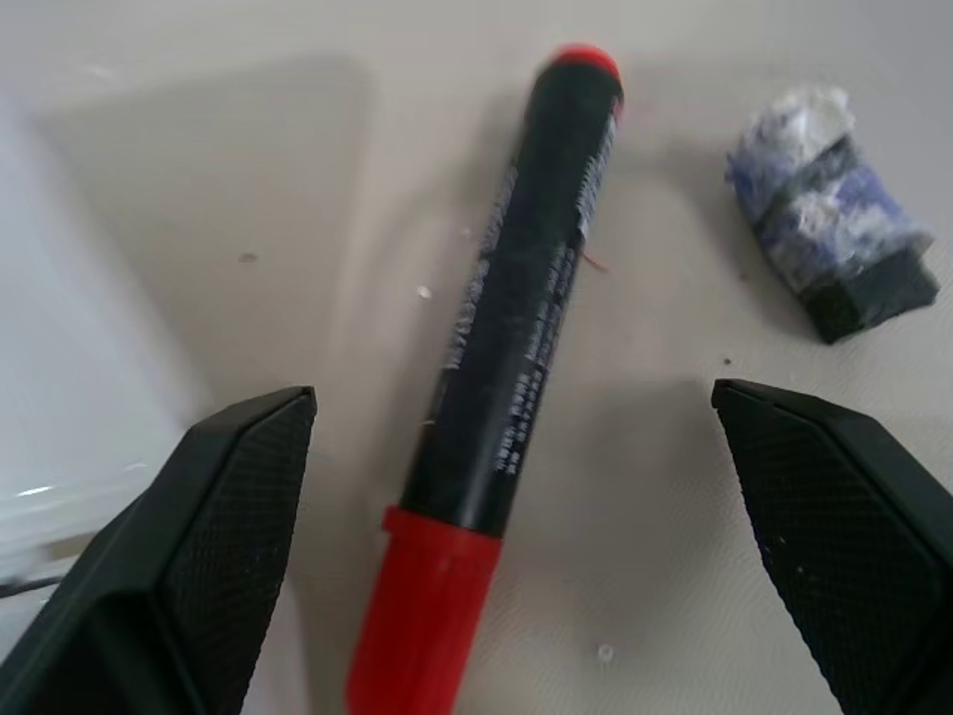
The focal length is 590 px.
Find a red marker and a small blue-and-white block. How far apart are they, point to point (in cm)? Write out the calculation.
Red marker: at (515, 328), depth ~ 9.6 cm
Small blue-and-white block: at (827, 222), depth ~ 9.8 cm
Offset in the image plane ~ 5.5 cm
Depth offset = 9.8 - 9.6 = 0.2 cm
Straight-line distance = sqrt(offset in the image plane**2 + depth offset**2) = sqrt(5.5**2 + 0.2**2) = 5.5 cm
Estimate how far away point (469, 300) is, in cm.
9.9
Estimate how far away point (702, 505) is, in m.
0.10
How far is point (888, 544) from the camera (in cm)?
6.2
